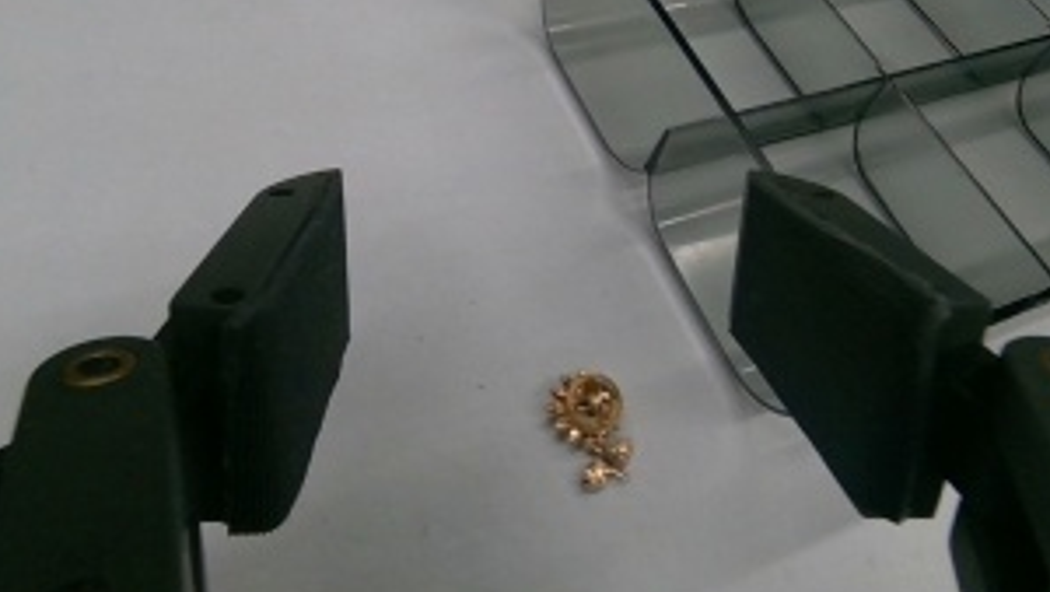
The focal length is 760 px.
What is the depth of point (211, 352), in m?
0.07
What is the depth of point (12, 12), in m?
0.18
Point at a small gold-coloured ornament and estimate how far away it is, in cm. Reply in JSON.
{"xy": [586, 429], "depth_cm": 14.6}
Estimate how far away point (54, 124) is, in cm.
17.0
